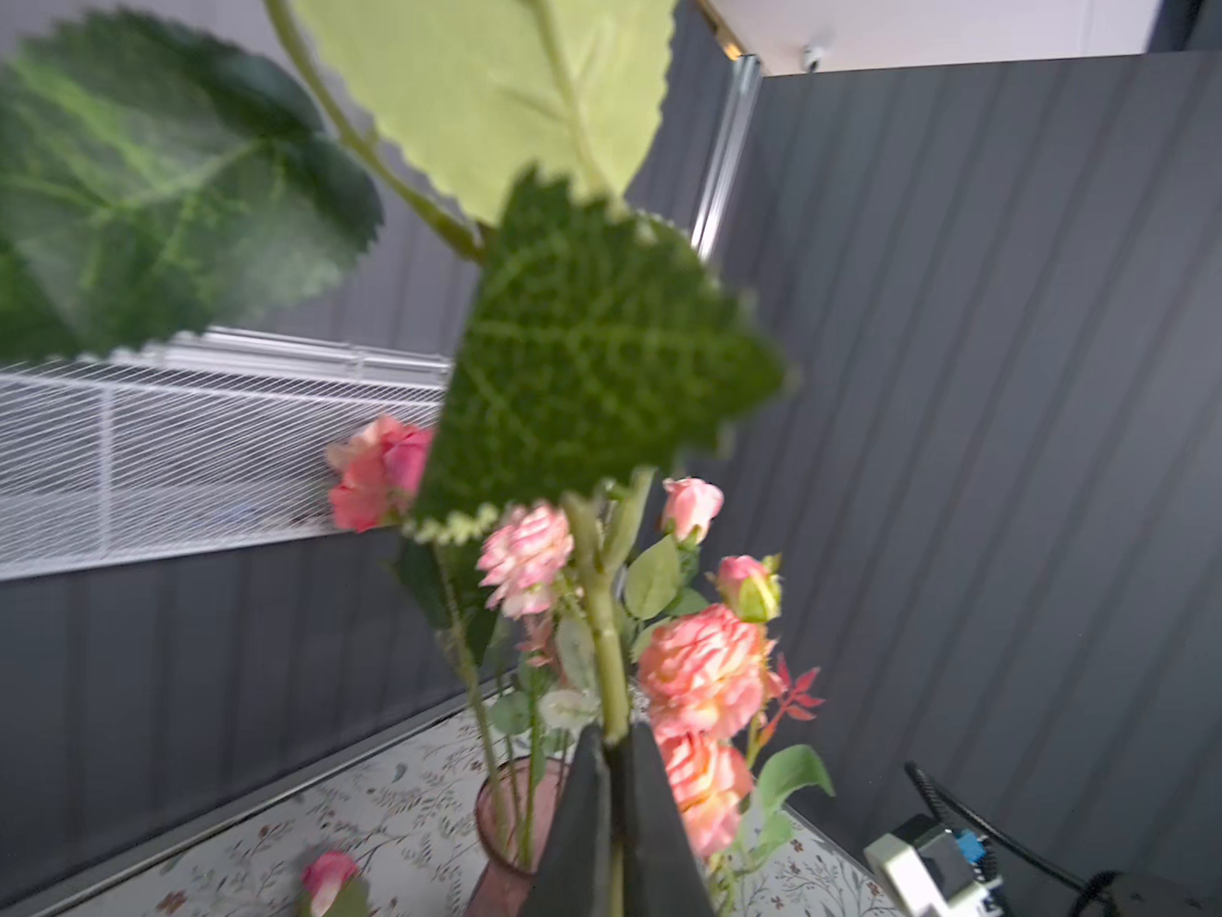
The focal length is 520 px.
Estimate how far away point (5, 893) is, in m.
0.44
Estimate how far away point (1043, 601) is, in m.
0.60
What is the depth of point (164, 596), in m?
0.46
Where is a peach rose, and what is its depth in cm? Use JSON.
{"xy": [708, 773], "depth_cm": 24.3}
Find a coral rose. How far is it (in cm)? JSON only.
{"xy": [693, 504], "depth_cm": 45.2}
